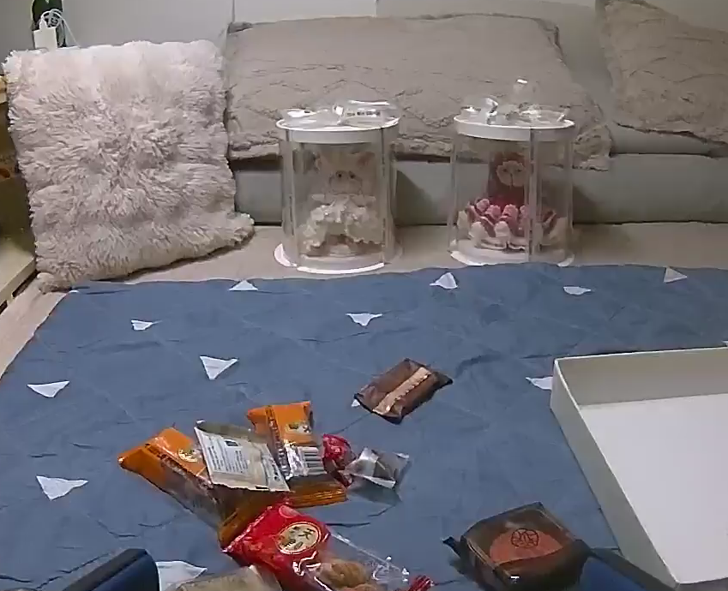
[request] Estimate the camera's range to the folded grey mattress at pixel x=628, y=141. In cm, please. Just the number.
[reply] 115.1
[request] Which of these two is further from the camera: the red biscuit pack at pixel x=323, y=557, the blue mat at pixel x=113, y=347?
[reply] blue mat
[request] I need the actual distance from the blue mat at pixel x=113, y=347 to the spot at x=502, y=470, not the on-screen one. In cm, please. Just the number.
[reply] 44.2
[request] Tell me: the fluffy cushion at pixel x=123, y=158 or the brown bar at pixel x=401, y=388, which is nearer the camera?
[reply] brown bar
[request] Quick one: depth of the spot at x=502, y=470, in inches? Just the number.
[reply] 19.8
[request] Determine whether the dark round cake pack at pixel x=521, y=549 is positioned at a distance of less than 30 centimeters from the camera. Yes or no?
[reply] no
